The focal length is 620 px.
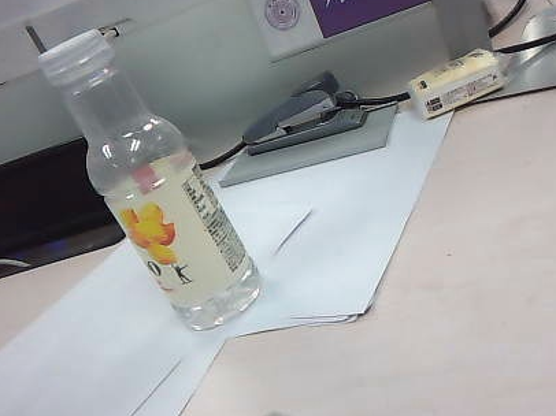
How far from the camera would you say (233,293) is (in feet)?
1.386

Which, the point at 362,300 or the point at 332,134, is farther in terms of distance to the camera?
the point at 332,134

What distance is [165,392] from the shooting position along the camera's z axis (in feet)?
1.286

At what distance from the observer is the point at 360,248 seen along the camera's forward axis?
17.16 inches

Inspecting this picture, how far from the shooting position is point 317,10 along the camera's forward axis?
0.621 metres

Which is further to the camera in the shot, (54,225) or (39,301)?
(54,225)

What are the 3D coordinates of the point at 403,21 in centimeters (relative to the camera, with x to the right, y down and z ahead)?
(12.3, -18.4, 61.0)

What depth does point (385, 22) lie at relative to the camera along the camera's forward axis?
0.613 meters

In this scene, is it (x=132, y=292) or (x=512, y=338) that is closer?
(x=512, y=338)

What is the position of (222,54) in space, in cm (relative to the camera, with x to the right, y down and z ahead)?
(-5.9, -16.5, 67.0)

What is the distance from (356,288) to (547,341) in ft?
0.426

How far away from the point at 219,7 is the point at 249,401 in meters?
0.431

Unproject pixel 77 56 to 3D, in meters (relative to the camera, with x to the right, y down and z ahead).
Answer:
(-0.113, -0.086, 0.361)

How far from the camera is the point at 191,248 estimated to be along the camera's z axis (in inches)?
15.82

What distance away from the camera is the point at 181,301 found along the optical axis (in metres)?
0.422

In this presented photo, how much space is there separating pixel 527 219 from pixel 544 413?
151mm

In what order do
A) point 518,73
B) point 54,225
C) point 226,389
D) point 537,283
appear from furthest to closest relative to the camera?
point 54,225, point 518,73, point 226,389, point 537,283

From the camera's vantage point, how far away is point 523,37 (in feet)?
2.119

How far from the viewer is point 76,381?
0.447m

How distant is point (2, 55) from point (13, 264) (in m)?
0.403

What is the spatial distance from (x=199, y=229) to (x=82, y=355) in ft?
0.504

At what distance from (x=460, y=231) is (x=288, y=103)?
0.962 ft

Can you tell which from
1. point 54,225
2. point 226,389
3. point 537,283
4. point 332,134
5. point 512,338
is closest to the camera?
point 512,338
